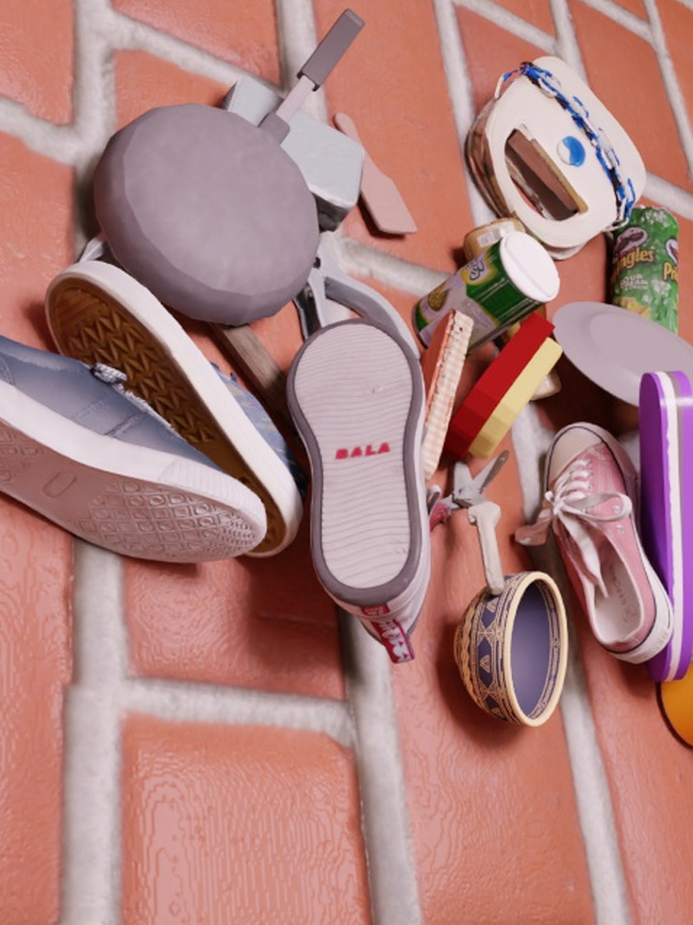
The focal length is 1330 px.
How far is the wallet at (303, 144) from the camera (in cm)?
110.8
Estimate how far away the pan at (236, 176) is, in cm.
103.6
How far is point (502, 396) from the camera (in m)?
1.10
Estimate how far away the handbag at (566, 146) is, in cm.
137.5
